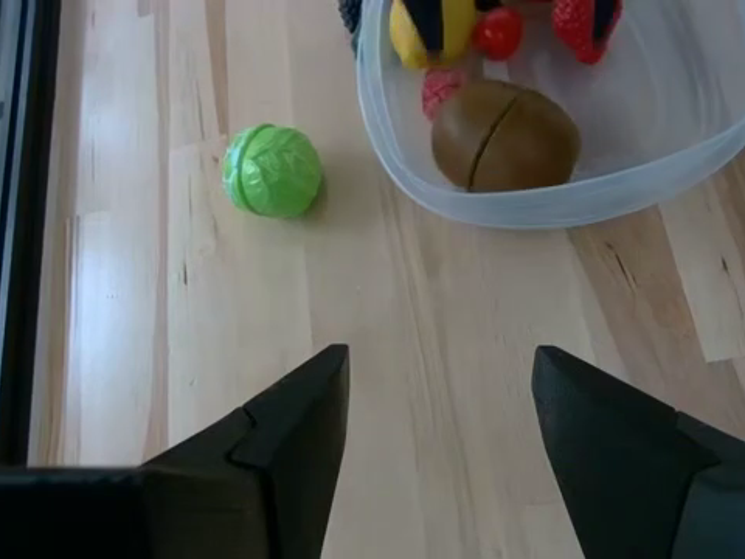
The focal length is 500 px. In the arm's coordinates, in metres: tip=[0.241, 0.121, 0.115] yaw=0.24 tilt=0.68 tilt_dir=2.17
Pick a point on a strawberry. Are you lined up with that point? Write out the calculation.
Strawberry: at (585, 24)
Going straight down, the gripper lands at: (507, 402)
Error right in the picture ≈ 0.050 m
Error up in the picture ≈ 0.167 m
Picture right, in the arm's axes = (cos(yaw), sin(yaw)) = (cos(0.24), sin(0.24)) = (0.971, 0.238)
Picture up, in the arm's axes = (-sin(yaw), cos(yaw)) = (-0.238, 0.971)
Move = error right * picture right + error up * picture up = 0.050 * (0.971, 0.238) + 0.167 * (-0.238, 0.971) = (0.009, 0.174) m
Target = tip + move = (0.241, 0.121) + (0.009, 0.174) = (0.250, 0.295) m
Distance to move = sqrt(0.009^2 + 0.174^2) = 0.174 m
Lined up (within 0.02 m)? 0.174 >= 0.02, so no
